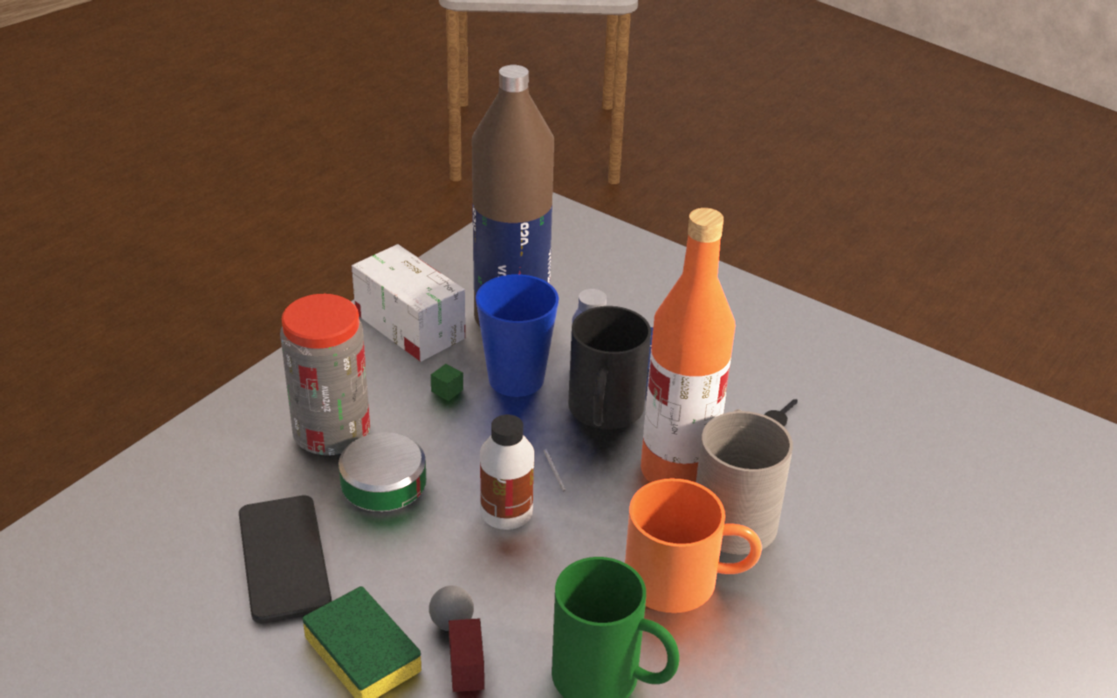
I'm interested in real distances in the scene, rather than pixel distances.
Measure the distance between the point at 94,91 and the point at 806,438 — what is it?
105.04 inches

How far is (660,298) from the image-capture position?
1.590m

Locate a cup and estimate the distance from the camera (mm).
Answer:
(517, 340), 1378 mm

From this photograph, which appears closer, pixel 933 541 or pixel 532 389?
pixel 933 541

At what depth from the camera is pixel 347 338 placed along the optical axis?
1.278 m

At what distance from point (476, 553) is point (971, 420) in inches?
22.19

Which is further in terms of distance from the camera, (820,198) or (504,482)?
(820,198)

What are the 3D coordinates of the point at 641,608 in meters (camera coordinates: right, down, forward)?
(0.067, 0.209, 1.070)

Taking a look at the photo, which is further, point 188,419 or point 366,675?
point 188,419

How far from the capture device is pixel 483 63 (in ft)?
12.066

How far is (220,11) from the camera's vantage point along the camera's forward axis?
3.895 m

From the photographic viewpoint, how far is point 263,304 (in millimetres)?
2759

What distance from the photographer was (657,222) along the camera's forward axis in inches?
120.30

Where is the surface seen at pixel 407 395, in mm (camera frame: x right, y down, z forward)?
(-163, 51, 1434)

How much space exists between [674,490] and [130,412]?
5.079 feet

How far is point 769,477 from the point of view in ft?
3.960

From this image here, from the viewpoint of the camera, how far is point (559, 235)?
1.694 meters

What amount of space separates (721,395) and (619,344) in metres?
0.190

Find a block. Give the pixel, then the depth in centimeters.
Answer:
(466,654), 111.6 centimeters
